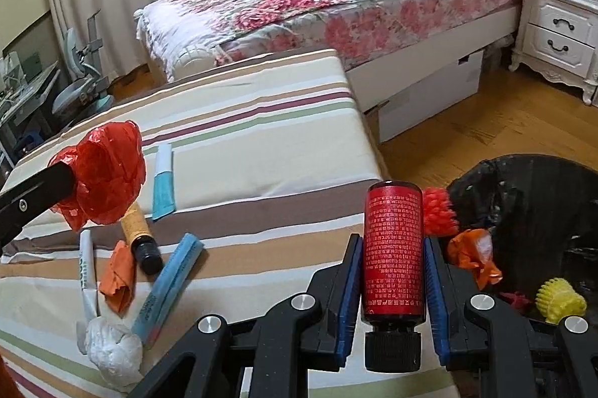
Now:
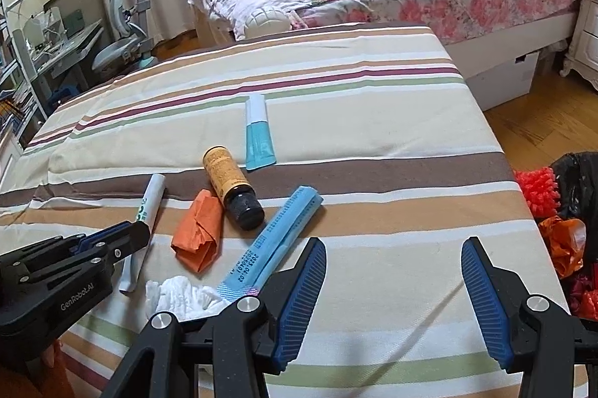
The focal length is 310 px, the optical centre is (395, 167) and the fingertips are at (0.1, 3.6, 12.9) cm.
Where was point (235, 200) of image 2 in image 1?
[138, 249]
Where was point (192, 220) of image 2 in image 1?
[110, 269]
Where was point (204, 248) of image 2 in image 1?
[120, 292]
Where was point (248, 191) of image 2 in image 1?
[148, 241]
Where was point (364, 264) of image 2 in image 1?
[235, 301]
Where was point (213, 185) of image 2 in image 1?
[125, 236]
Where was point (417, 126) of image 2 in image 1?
[297, 161]
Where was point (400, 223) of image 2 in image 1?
[267, 262]
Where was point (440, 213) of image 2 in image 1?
[301, 250]
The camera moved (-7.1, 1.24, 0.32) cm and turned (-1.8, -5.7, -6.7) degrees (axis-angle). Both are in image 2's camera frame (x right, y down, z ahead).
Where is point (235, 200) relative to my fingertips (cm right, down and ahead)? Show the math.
Match in image 1: (138, 249)
Lens distortion: too large to triangulate
Depth by eye ≈ 17.1 cm
Right of the camera ≈ -9.8 cm
Down from the camera ≈ 2.0 cm
From the fingertips = (right, down, depth) - fingertips = (-9.8, 2.0, 17.1) - (0.1, 3.6, 12.9) = (-9.9, -1.6, 4.2) cm
Between the fingers? no
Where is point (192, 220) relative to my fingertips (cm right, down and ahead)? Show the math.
Match in image 1: (110, 269)
Lens distortion: too large to triangulate
Depth by eye ≈ 16.2 cm
Right of the camera ≈ -12.7 cm
Down from the camera ≈ 3.3 cm
From the fingertips = (right, down, depth) - fingertips = (-12.7, 3.3, 16.2) - (0.1, 3.6, 12.9) = (-12.8, -0.3, 3.3) cm
Between the fingers? no
